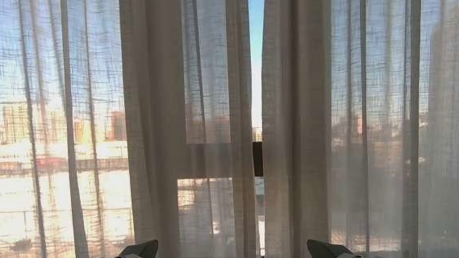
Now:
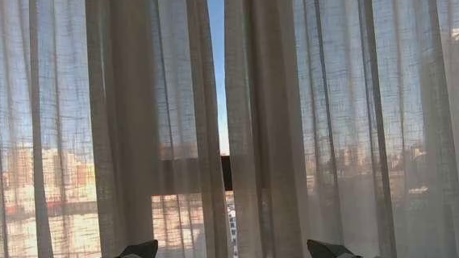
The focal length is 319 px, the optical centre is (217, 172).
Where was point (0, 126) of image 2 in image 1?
[32, 108]
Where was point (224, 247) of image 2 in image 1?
[253, 232]
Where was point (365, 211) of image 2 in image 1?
[390, 205]
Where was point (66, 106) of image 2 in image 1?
[98, 89]
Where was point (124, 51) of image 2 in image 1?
[160, 34]
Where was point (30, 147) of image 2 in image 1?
[61, 128]
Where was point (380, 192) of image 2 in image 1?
[406, 187]
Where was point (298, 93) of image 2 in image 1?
[333, 85]
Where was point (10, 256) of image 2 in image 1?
[45, 235]
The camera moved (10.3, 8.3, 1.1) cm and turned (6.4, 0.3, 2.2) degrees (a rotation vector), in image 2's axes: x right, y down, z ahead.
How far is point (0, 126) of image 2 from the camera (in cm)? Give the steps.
In image 1: (32, 108)
Lens distortion: small
With the camera's turn undone = (32, 108) rotated by (-6.4, -0.3, -2.2) degrees = (31, 151)
Disparity in x = 31 - 0 = 31 px
Pixels from centre = 31 - 217 = -186 px
Depth = (focal length * move right - pixels from centre * move ahead) / disparity = (319 * 10.3 - (-186) * 1.1) / 31 = (3285.7 - (-204.6)) / 31 = 3490.3 / 31 = 112.6 cm
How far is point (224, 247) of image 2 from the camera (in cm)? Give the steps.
In image 1: (253, 232)
Lens distortion: small
With the camera's turn undone = (253, 232) rotated by (-6.4, -0.3, -2.2) degrees = (255, 268)
Disparity in x = 255 - 224 = 31 px
Pixels from centre = 255 - 217 = 38 px
Depth = (focal length * move right - pixels from centre * move ahead) / disparity = (319 * 10.3 - 38 * 1.1) / 31 = (3285.7 - 41.8) / 31 = 3243.9 / 31 = 104.6 cm
